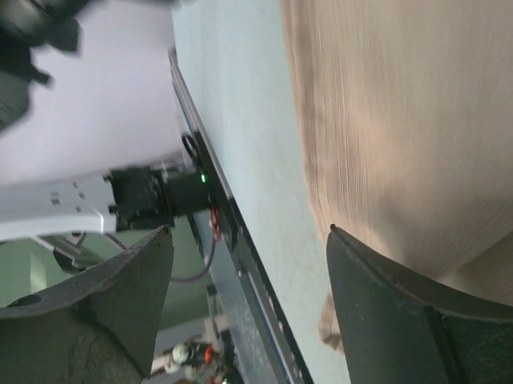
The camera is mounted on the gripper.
So is the cloth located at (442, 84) left of the fingers, or right of them? Format: JSON
Answer:
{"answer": "right"}
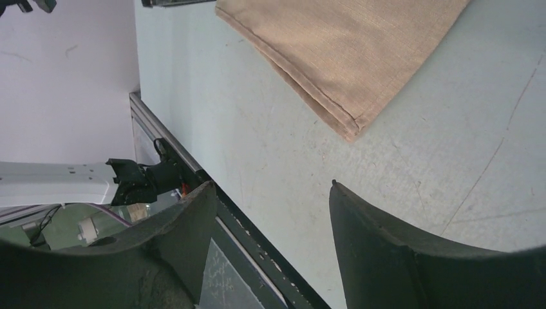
So is the cloth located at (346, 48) left of the fingers, or right of them? Format: JSON
Answer:
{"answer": "right"}
